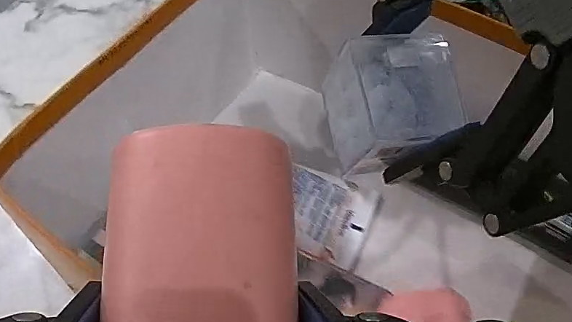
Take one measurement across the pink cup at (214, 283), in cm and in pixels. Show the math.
Real span ≈ 4.7 cm
Endpoints: (102, 278), (297, 288)
Span in the image = √((297 − 102)² + (288 − 278)²) = 195 px
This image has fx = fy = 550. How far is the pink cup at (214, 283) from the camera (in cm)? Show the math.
Depth = focal length × real span ÷ span in the image = 550 × 4.7 ÷ 195 = 13.3 cm
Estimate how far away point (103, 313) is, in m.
0.125
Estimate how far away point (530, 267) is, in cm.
27.6
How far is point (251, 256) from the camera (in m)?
0.125
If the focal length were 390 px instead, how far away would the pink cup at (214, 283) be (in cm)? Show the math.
Depth = focal length × real span ÷ span in the image = 390 × 4.7 ÷ 195 = 9.4 cm
